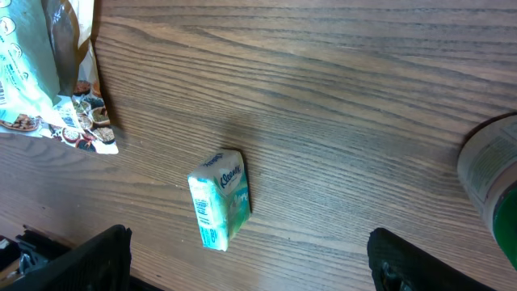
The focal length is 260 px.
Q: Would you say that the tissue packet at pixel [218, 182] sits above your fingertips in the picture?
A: Yes.
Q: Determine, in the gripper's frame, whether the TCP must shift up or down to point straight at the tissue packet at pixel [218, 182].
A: Go down.
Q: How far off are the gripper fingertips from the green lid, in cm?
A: It's 11.9 cm.
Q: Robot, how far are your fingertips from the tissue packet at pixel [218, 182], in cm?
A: That's about 11.1 cm.
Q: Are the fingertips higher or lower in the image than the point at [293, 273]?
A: The fingertips are higher in the image.
